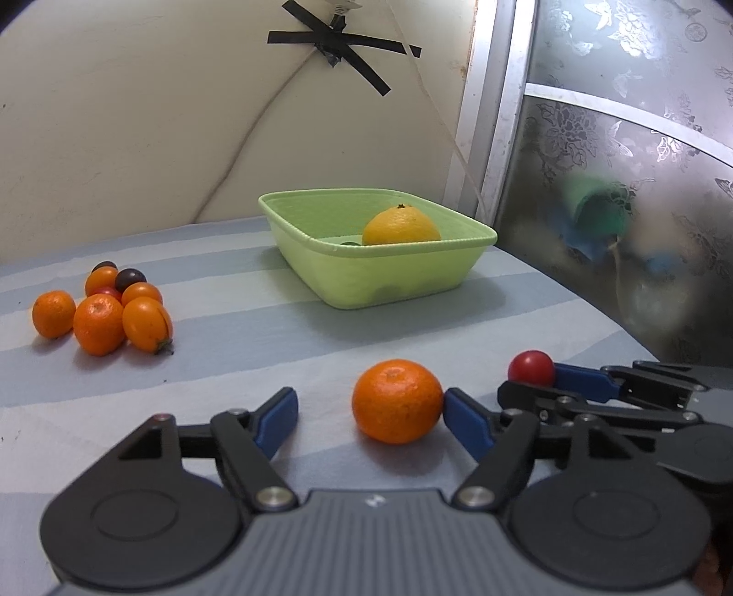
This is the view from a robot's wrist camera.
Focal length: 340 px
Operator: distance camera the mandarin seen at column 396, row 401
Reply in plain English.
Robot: 137mm from the camera.
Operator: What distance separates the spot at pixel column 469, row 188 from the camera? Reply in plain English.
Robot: Its depth is about 556mm.
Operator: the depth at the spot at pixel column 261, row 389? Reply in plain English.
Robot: 167mm, roughly.
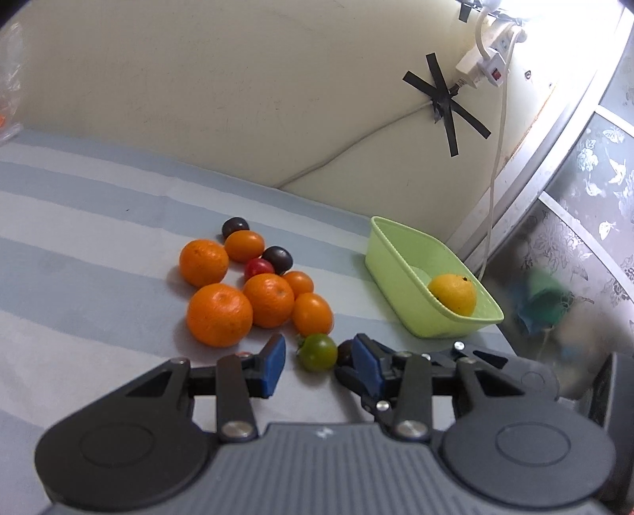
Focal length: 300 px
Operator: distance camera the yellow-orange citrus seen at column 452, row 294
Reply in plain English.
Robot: 314mm from the camera.
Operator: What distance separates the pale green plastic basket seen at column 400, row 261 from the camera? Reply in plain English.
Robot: Its depth is about 291mm.
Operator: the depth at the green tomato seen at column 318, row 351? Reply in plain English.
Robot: 189mm, roughly.
